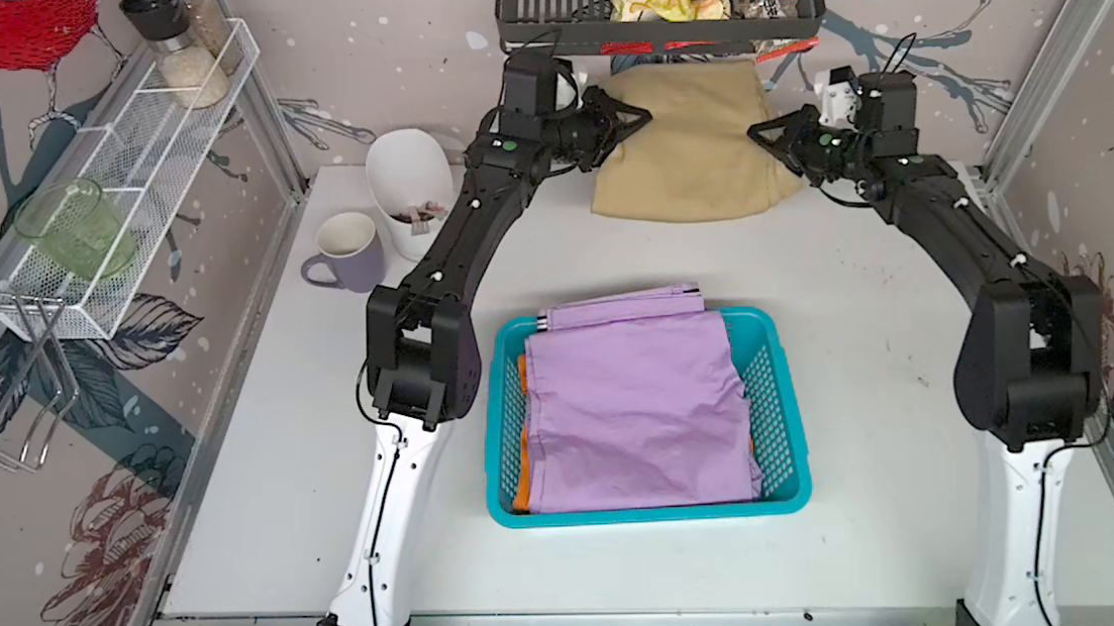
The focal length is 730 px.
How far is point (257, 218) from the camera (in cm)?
118.2
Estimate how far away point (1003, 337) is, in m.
0.58
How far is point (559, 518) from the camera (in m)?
0.78
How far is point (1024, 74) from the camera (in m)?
1.14
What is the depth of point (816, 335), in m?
1.04
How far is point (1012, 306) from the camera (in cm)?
57.9
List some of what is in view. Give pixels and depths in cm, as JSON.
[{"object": "green glass cup", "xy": [75, 217], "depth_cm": 70.0}, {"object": "glass jar on shelf", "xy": [198, 75], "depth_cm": 84.2}, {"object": "purple ceramic mug", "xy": [348, 242], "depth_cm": 106.8}, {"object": "black lid spice jar", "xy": [163, 15], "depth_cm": 79.8}, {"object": "white wire shelf", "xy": [79, 265], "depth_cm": 68.3}]
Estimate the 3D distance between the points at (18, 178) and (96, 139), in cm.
7.8
